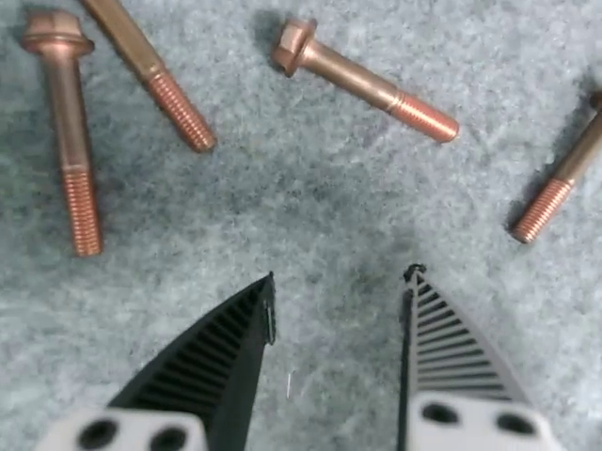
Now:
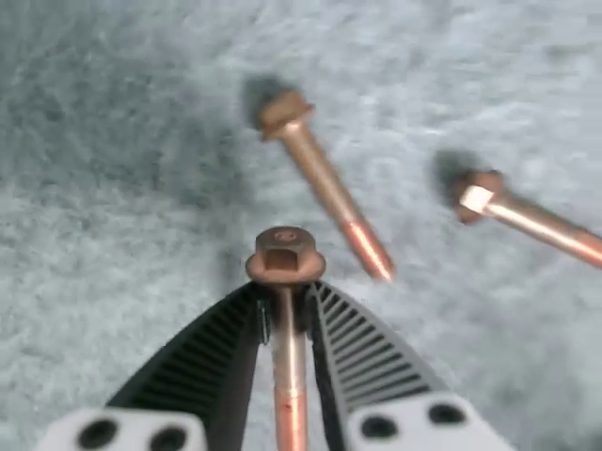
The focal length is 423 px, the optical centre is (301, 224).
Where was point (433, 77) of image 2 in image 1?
out of view
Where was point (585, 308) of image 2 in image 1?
[426, 181]
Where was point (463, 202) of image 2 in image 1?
[279, 44]
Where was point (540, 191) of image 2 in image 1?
[365, 57]
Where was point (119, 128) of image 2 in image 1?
out of view
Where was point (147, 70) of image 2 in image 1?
out of view
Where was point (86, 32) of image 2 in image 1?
out of view
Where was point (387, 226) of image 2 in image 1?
[213, 87]
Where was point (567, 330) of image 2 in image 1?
[412, 205]
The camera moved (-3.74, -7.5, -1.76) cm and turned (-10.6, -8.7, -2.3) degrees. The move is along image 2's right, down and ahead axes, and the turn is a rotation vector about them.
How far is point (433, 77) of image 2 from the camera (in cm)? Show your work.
In image 1: out of view, so can't triangulate
Depth by eye ≈ 14.3 cm
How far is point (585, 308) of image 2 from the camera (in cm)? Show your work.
In image 1: (426, 181)
Lens distortion: small
Without the rotation = (426, 181) rotated by (10.6, 8.7, 2.3) degrees = (510, 101)
Shift in y = 101 - 308 = -207 px
Pixels from centre = 101 - 224 = -123 px
Depth = (focal length * move down - pixels from centre * move ahead) / shift = (423 * (-7.5) - (-123) * (-1.76)) / (-207) = (-3172.5 - 216.48) / (-207) = -3388.98 / (-207) = 16.4 cm
